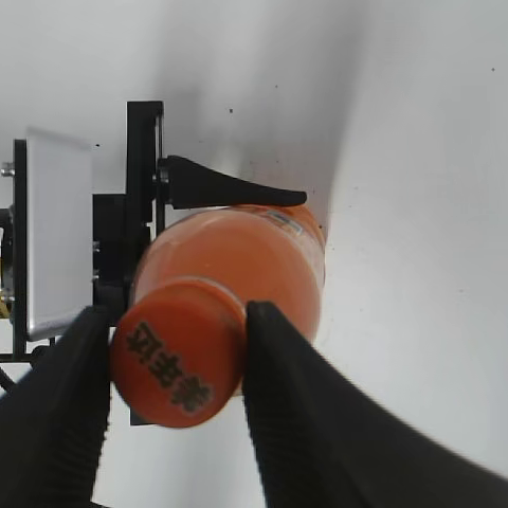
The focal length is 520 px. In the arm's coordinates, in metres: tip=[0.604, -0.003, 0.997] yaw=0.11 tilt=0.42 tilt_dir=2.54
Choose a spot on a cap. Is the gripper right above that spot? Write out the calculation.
Cap: at (177, 365)
Where the gripper would land: (179, 344)
Error right in the image ≈ 0.004 m
Error up in the image ≈ 0.000 m
Image right, in the arm's axes = (cos(yaw), sin(yaw)) = (cos(0.11), sin(0.11)) = (0.994, 0.110)
Image up, in the arm's axes = (-sin(yaw), cos(yaw)) = (-0.110, 0.994)
Move = error right × image right + error up × image up = 0.004 × (0.994, 0.110) + 0.000 × (-0.110, 0.994) = (0.004, 0.000) m
Target = tip + move = (0.604, -0.003) + (0.004, 0.000) = (0.608, -0.003) m
Distance to move = √(0.004² + 0.000²) = 0.004 m
Lined up (within 0.02 m)? 0.004 < 0.02, so yes
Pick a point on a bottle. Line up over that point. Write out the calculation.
Bottle: at (267, 249)
Where the gripper would land: (179, 344)
Error right in the image ≈ 0.015 m
Error up in the image ≈ 0.015 m
Image right, in the arm's axes = (cos(yaw), sin(yaw)) = (cos(0.11), sin(0.11)) = (0.994, 0.110)
Image up, in the arm's axes = (-sin(yaw), cos(yaw)) = (-0.110, 0.994)
Move = error right × image right + error up × image up = 0.015 × (0.994, 0.110) + 0.015 × (-0.110, 0.994) = (0.013, 0.017) m
Target = tip + move = (0.604, -0.003) + (0.013, 0.017) = (0.617, 0.014) m
Distance to move = √(0.013² + 0.017²) = 0.021 m
Lined up before moving (within 0.02 m)? 0.021 ≥ 0.02, so no
